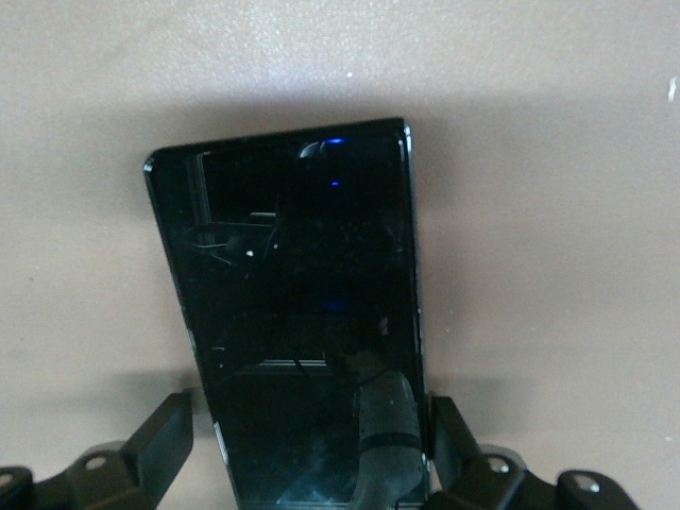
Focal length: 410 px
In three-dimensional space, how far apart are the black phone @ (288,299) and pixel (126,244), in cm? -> About 5.3 centimeters.
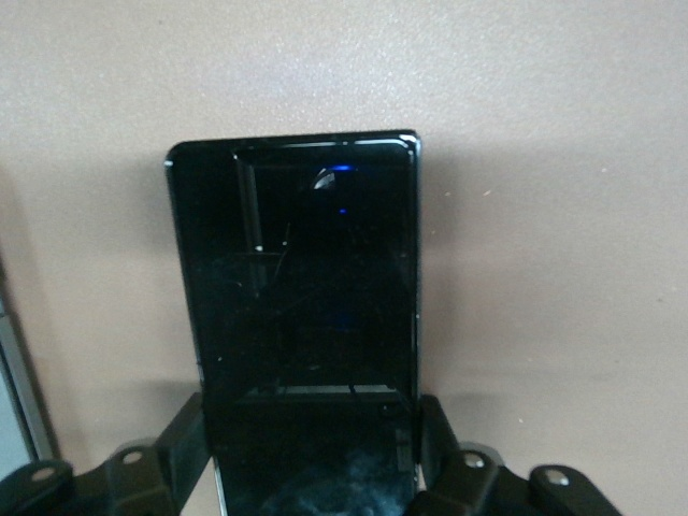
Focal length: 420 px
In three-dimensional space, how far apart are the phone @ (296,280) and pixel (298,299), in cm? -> About 0.6 centimeters.
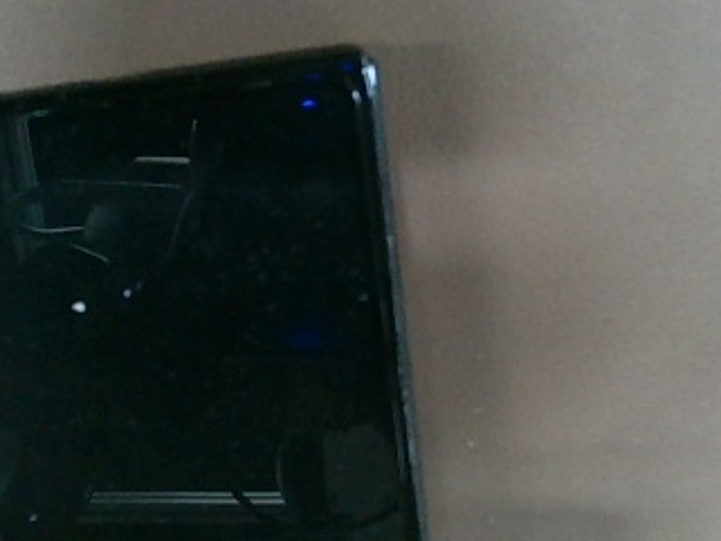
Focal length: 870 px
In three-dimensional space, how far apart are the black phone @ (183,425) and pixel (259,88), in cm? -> About 5.4 centimeters.
